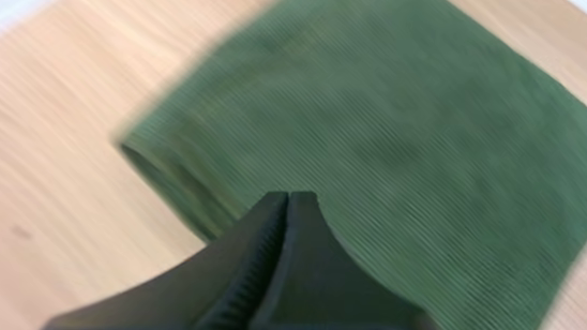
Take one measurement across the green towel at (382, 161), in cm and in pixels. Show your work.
Real size ≈ 21.5 cm
Endpoints: (224, 43), (556, 291)
Apparent size = √((556 - 224)² + (291 - 43)²) = 414 px
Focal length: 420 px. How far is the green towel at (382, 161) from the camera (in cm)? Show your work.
Depth = focal length · real size / apparent size = 420 · 21.5 / 414 = 21.8 cm
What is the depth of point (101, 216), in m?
0.210
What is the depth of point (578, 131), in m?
0.231
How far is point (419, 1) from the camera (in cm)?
25.8
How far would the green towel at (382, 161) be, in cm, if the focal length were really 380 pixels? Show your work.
Depth = focal length · real size / apparent size = 380 · 21.5 / 414 = 19.7 cm
